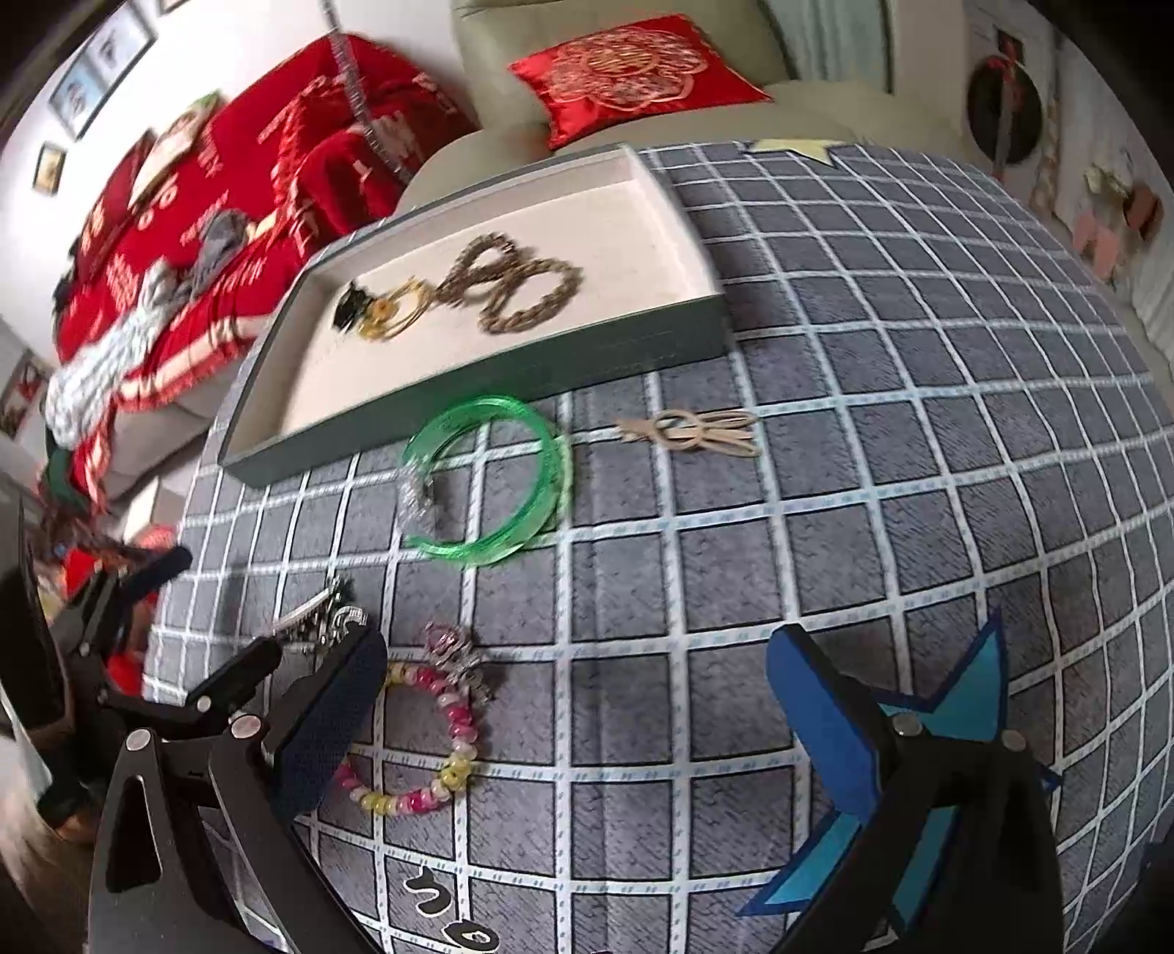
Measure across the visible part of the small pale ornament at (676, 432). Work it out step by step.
Physical span ≈ 5.3 cm
Opposite edges: (619, 432), (753, 433)
Span in pixels = √((753 - 619)² + (433 - 432)²) = 134 px
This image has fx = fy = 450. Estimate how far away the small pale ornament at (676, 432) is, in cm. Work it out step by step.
Depth = focal length · physical span / span in pixels = 450 · 5.3 / 134 = 17.8 cm
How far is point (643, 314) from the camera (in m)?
0.162
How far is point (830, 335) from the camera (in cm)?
17.6
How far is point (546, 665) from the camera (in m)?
0.149
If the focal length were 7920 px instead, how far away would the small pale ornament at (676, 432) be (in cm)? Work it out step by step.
Depth = focal length · physical span / span in pixels = 7920 · 5.3 / 134 = 313.3 cm
